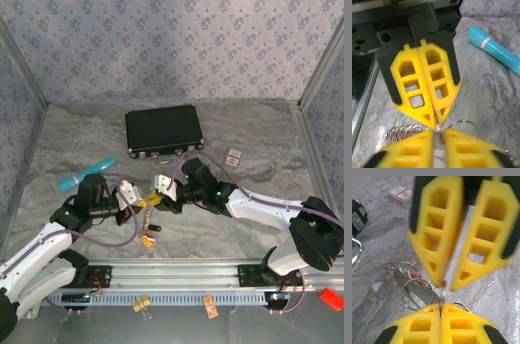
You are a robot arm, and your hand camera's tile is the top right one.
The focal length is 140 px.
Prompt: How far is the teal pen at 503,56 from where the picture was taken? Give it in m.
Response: 0.344

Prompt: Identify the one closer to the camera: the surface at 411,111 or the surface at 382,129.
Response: surface at 411,111

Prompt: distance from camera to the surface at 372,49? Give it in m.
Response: 0.109

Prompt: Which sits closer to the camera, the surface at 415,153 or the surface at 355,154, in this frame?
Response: surface at 415,153

